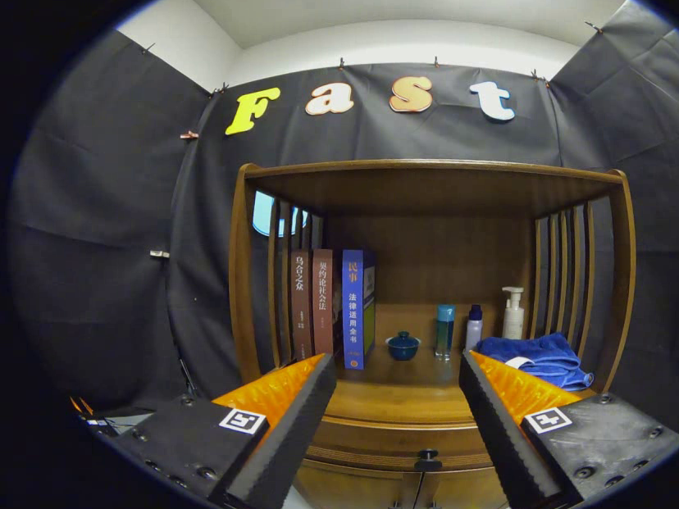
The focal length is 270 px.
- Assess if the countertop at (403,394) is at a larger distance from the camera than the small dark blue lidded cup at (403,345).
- No.
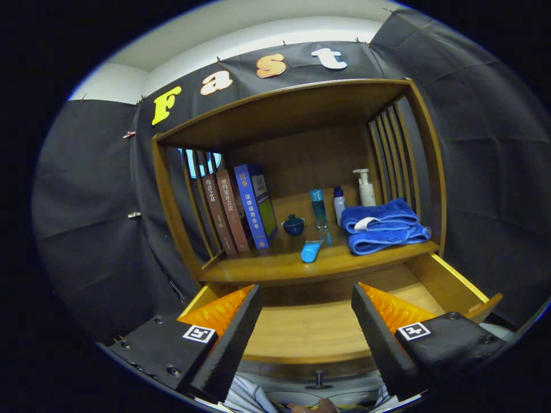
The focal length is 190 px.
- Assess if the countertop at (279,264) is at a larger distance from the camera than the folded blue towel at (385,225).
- Yes.
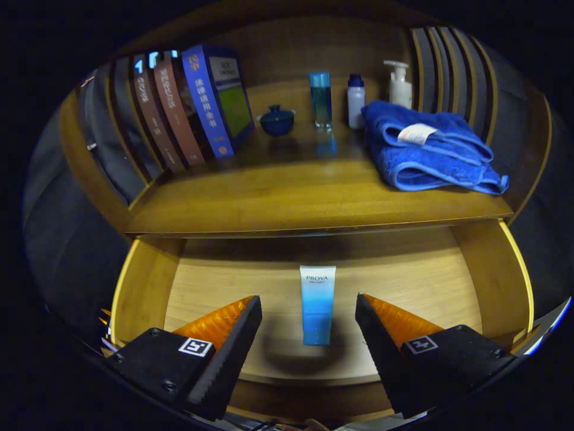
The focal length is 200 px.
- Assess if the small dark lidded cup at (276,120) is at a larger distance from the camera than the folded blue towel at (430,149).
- Yes.
